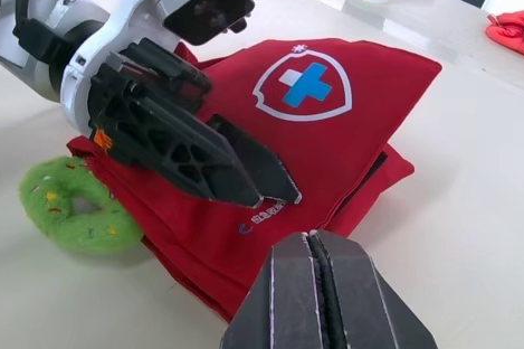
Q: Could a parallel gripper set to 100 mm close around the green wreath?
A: Yep
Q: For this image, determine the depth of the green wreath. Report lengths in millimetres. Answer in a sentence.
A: The green wreath sits about 251 mm away.
